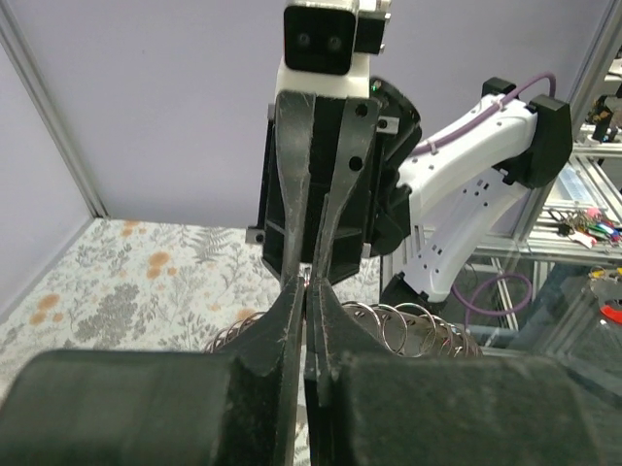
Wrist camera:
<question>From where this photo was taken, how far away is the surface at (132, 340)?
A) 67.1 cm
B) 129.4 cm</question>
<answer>A</answer>
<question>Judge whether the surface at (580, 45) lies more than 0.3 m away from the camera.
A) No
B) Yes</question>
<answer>B</answer>
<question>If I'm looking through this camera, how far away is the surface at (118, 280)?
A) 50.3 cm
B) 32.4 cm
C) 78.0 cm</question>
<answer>C</answer>
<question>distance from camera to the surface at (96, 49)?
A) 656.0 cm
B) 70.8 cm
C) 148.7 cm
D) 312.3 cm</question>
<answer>B</answer>
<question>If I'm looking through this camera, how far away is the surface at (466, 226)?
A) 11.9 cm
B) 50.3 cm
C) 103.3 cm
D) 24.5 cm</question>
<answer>B</answer>
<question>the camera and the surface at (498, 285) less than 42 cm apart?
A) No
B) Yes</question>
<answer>A</answer>
